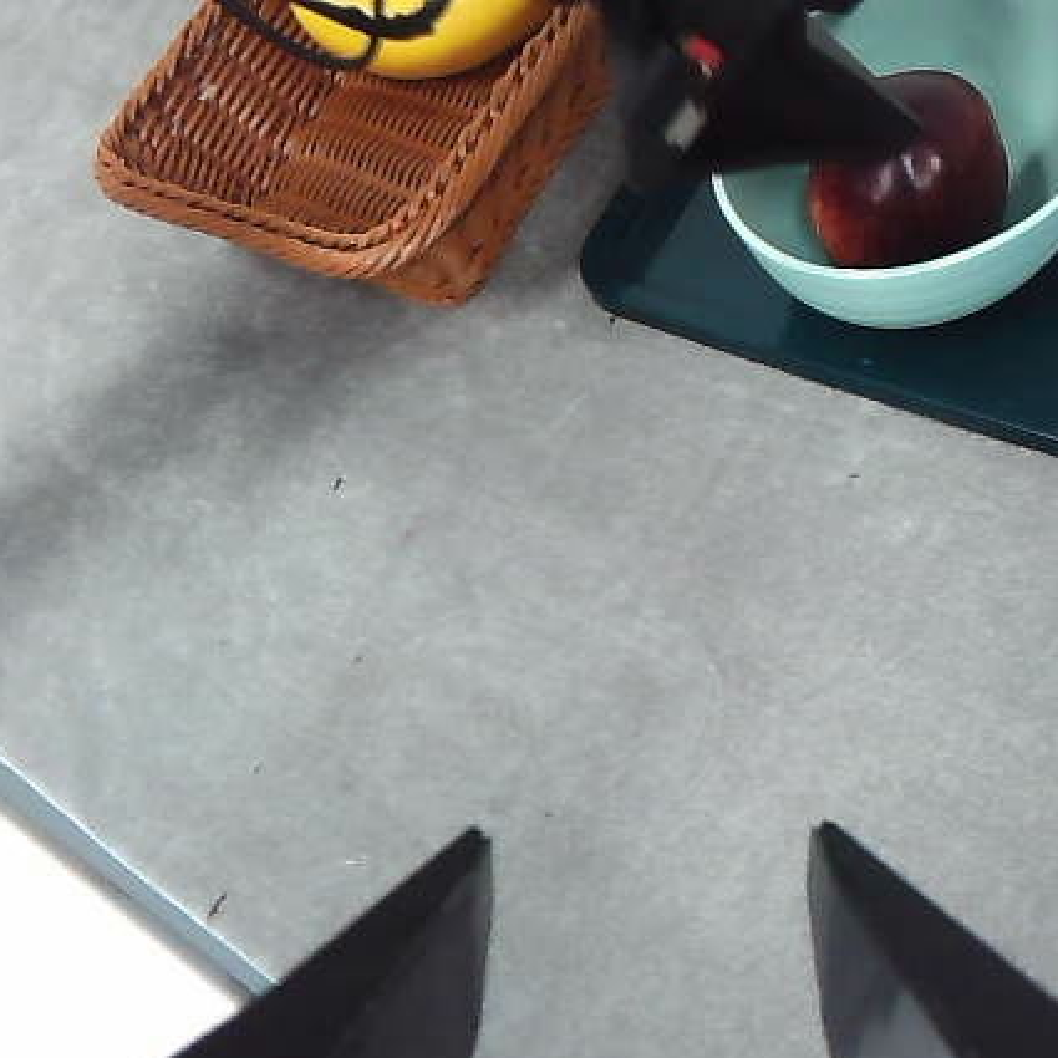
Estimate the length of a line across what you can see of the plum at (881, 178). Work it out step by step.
Real size ≈ 5.8 cm
Endpoints: (807, 203), (998, 139)
Apparent size = √((998 − 807)² + (203 − 139)²) = 201 px
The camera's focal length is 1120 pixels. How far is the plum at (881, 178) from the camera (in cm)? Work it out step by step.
Distance from the camera = focal length × real size / apparent size = 1120 × 5.8 / 201 = 32.3 cm
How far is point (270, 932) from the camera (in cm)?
35.9
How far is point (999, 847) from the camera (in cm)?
29.9
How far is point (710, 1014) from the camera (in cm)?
30.5
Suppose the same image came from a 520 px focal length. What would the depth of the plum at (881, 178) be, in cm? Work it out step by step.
Distance from the camera = focal length × real size / apparent size = 520 × 5.8 / 201 = 15.0 cm
